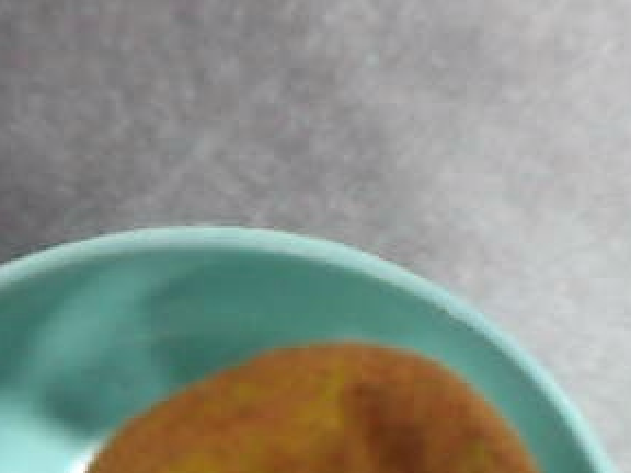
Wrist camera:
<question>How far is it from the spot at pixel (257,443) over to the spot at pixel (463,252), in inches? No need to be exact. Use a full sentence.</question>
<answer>A string stretched from the spot at pixel (257,443) to the spot at pixel (463,252) would measure 4 inches.</answer>
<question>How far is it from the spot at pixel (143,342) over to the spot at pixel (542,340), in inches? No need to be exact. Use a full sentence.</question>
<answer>A string stretched from the spot at pixel (143,342) to the spot at pixel (542,340) would measure 3 inches.</answer>
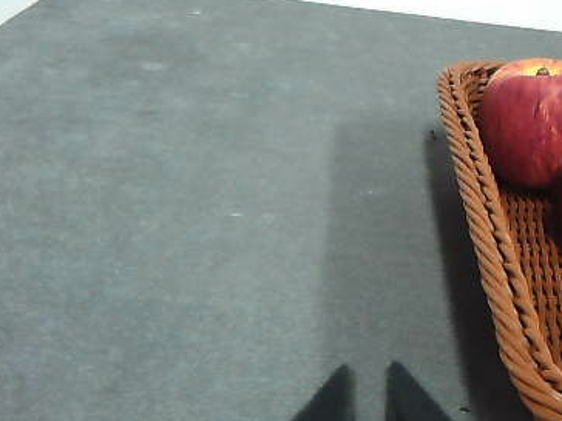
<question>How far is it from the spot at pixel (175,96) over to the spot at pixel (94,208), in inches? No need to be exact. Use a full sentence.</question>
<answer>A string stretched from the spot at pixel (175,96) to the spot at pixel (94,208) would measure 6 inches.</answer>
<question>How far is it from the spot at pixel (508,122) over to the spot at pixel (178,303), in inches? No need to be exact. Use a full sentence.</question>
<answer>A string stretched from the spot at pixel (508,122) to the spot at pixel (178,303) would measure 8 inches.</answer>
